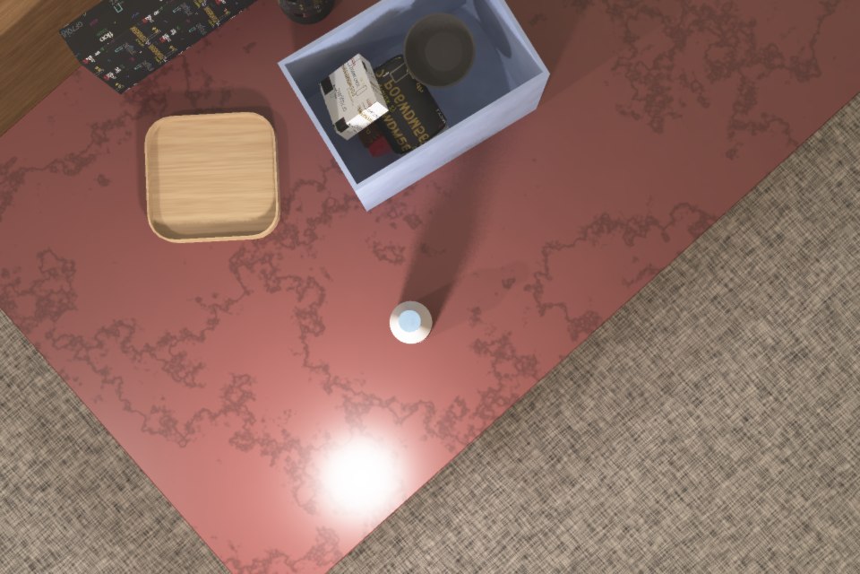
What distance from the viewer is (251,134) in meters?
1.687

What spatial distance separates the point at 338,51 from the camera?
1.554 m

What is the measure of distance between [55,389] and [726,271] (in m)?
1.513

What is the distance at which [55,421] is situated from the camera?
247.0 centimetres

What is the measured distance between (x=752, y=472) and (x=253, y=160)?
1374mm

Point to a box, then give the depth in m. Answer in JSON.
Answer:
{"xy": [353, 97], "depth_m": 1.491}

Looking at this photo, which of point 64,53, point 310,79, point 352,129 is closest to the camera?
point 352,129

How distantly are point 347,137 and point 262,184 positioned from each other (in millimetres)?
232

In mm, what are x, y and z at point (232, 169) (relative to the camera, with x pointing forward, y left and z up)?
(1685, 299, 178)

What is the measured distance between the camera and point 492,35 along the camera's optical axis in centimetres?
164.6

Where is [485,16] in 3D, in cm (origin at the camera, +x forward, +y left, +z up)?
(161.1, -8.1, 39.1)

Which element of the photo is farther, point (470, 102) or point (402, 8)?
point (470, 102)

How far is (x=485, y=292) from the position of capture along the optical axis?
5.490ft

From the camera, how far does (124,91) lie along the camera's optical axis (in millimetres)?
1690

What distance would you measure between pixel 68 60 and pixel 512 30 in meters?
0.938

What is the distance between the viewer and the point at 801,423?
2.448 metres

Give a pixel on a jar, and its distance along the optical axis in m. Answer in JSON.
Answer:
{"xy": [407, 108], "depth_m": 1.533}

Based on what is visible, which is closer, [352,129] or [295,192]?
[352,129]

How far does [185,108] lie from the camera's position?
1694 mm
